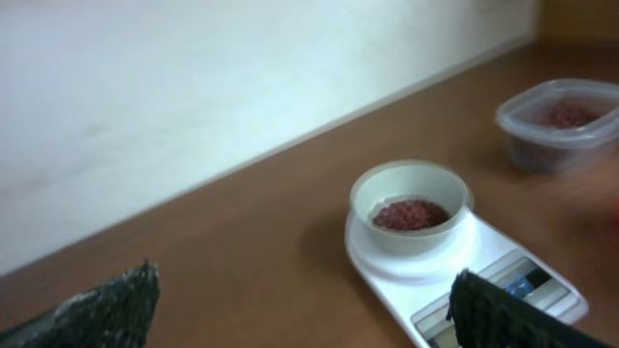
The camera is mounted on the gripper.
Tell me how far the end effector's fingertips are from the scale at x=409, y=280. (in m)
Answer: 0.257
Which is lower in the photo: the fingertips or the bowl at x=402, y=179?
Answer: the fingertips
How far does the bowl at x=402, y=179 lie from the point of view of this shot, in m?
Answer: 0.391
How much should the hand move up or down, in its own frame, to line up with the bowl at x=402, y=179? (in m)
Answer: 0.105 down
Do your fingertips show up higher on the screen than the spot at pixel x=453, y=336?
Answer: yes
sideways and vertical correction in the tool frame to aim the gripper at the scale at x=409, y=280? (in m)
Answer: 0.102 to the right / 0.165 down
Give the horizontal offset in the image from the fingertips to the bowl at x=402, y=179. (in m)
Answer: 0.115 to the right
